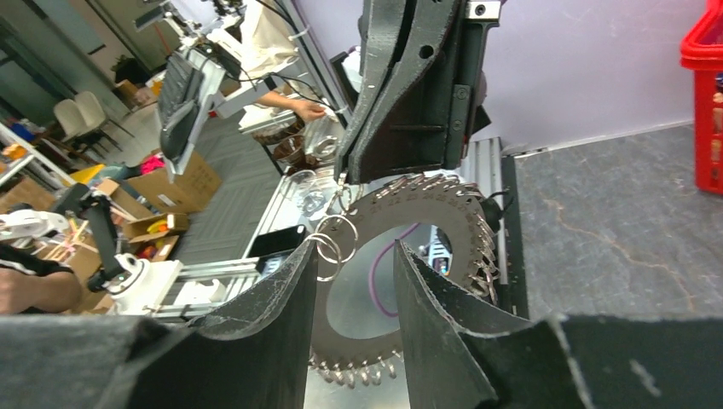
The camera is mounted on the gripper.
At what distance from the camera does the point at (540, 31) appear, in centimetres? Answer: 62 cm.
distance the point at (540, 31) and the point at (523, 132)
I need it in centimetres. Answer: 21 cm.
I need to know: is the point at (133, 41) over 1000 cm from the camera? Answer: No.
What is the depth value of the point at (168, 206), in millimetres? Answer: 2993 mm.
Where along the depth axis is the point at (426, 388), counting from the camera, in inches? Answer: 3 in.
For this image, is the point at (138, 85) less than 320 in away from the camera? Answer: Yes.
